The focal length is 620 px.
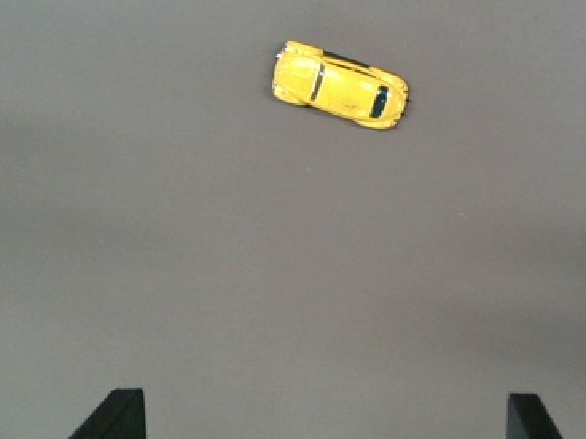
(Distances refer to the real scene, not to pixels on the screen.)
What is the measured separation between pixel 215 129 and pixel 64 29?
147mm

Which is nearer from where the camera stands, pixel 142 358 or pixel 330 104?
pixel 330 104

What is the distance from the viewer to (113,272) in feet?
1.90

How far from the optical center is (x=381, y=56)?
0.49 m

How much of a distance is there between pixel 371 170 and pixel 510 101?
5.02 inches

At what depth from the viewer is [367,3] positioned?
1.563 feet

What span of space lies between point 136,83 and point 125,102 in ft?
0.06

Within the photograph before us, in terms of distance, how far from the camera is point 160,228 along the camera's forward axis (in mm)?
560

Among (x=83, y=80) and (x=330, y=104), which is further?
(x=83, y=80)

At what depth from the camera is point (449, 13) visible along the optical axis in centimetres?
46.7

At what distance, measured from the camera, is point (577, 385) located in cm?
53.6

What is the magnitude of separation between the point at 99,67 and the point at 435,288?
34.1cm

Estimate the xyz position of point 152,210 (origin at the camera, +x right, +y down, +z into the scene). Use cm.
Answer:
(-12.1, -0.8, 55.6)

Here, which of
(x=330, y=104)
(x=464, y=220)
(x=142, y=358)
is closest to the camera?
(x=330, y=104)

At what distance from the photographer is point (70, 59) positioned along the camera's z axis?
530mm

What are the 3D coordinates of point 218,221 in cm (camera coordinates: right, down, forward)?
(-6.3, 0.1, 54.9)

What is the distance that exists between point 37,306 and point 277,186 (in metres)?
0.25

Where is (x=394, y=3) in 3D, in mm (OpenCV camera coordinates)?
(80, -171, 473)

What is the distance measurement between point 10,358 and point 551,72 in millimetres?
553

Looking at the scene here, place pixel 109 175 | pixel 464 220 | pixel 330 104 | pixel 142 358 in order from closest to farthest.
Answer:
pixel 330 104
pixel 464 220
pixel 109 175
pixel 142 358

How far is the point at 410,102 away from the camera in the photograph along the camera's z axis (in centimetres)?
49.2

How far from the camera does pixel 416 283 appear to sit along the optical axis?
21.06 inches

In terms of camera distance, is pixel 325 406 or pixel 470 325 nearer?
pixel 470 325
